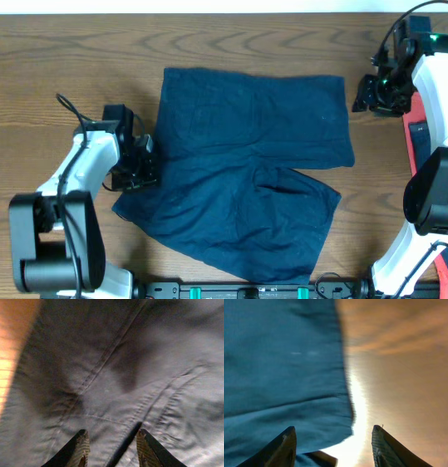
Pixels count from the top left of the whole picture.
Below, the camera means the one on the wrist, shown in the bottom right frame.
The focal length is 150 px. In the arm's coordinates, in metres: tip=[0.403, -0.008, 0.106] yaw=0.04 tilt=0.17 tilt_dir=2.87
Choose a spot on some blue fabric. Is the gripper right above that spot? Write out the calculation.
Blue fabric: at (265, 369)
Spot straight below the gripper: (348, 376)
Offset right in the picture ≈ -0.123 m
Offset up in the picture ≈ 0.003 m
Picture right, in the arm's axes = (cos(yaw), sin(yaw)) = (cos(0.04), sin(0.04)) = (0.999, 0.040)
Picture up, in the arm's axes = (-sin(yaw), cos(yaw)) = (-0.040, 0.999)
Move = offset right × picture right + offset up × picture up = -0.123 × (0.999, 0.040) + 0.003 × (-0.040, 0.999) = (-0.123, -0.002) m
Goal = tip + move = (0.403, -0.008) + (-0.123, -0.002) = (0.280, -0.010) m
Distance to move = √((-0.123)² + (-0.002)²) = 0.123 m
Lined up (within 0.02 m)? 0.123 ≥ 0.02, so no
